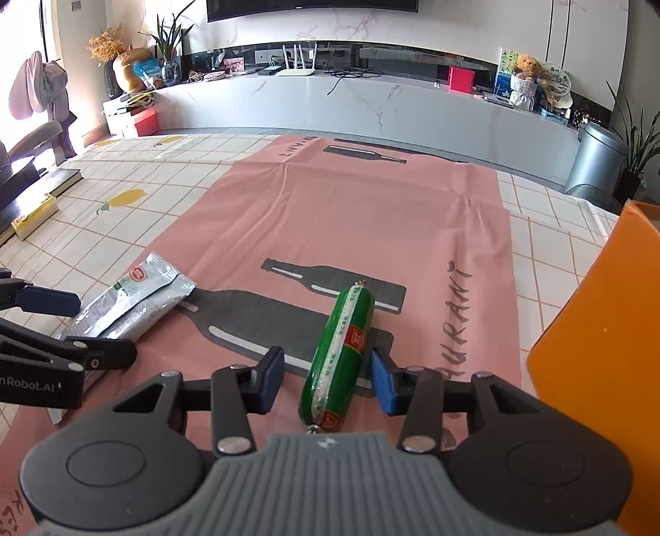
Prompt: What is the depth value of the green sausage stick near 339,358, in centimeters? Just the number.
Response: 13.1

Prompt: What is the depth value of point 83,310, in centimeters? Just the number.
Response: 17.1

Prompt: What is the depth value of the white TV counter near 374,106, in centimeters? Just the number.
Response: 138.6

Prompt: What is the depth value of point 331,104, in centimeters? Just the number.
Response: 143.9

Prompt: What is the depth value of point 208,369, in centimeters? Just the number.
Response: 16.0

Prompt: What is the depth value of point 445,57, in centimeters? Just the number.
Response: 132.5

